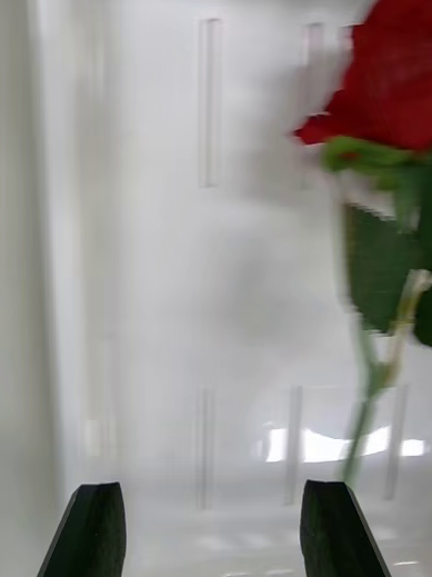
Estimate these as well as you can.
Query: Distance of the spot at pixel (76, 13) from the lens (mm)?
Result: 192
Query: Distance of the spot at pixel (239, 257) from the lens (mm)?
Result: 225
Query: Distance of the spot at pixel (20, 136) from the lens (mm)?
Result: 201
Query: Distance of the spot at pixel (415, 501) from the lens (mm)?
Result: 261
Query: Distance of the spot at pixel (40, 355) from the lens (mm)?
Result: 226
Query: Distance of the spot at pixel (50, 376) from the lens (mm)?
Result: 229
